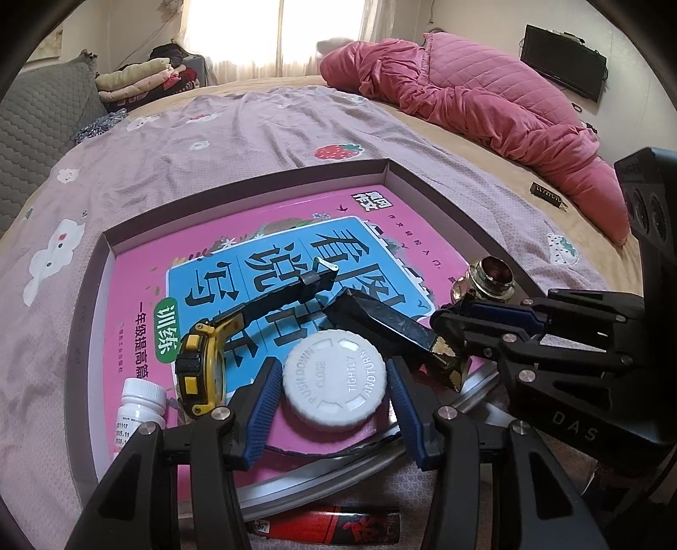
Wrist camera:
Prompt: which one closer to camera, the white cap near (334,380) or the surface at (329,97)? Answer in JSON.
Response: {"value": "white cap near (334,380)"}

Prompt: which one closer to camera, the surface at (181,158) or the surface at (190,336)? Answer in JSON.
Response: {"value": "surface at (190,336)"}

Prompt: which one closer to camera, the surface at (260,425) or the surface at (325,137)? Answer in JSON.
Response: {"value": "surface at (260,425)"}

